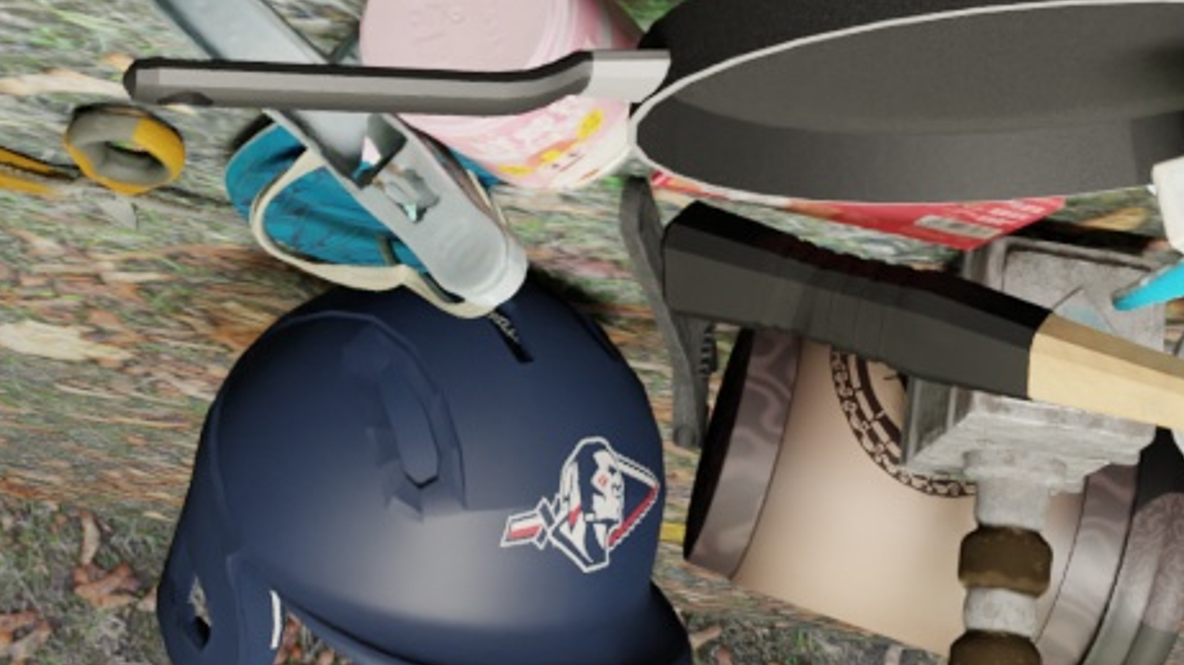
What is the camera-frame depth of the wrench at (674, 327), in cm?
106.9
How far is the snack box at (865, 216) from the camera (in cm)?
86.7
